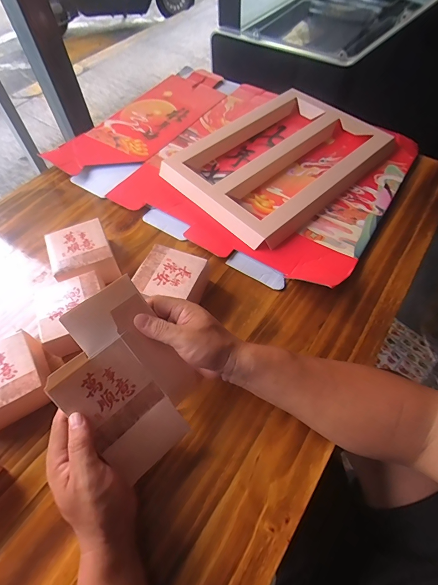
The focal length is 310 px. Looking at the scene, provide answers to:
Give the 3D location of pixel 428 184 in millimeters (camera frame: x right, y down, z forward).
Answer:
(407, -209, 607)

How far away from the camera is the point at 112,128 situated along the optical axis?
705 millimetres

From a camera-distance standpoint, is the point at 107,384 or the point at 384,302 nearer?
the point at 107,384

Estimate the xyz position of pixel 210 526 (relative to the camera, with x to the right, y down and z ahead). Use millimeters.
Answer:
(-9, 249, 334)

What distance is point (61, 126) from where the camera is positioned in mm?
1029

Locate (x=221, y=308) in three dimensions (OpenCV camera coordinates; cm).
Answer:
(0.4, 2.4, 46.8)

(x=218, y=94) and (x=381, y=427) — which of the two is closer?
(x=381, y=427)

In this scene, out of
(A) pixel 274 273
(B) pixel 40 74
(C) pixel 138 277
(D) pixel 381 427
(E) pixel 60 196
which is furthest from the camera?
(B) pixel 40 74

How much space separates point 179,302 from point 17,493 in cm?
28.2

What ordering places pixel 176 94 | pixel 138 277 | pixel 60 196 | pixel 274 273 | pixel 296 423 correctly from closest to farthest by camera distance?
1. pixel 296 423
2. pixel 138 277
3. pixel 274 273
4. pixel 60 196
5. pixel 176 94

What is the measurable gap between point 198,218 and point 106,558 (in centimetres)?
46.2

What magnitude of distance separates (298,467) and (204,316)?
0.206 m

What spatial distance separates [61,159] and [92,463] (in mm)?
592

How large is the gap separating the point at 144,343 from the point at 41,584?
257mm

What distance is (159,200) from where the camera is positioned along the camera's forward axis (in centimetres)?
58.4

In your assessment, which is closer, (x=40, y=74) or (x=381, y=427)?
(x=381, y=427)

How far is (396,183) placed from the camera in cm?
59.6

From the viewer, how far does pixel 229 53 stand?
57.32 inches

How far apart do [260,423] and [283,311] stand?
0.162m

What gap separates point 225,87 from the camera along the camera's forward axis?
80.7 cm

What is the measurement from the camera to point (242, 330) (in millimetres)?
449

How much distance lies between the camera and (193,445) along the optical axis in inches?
14.74

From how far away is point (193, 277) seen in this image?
1.426 feet
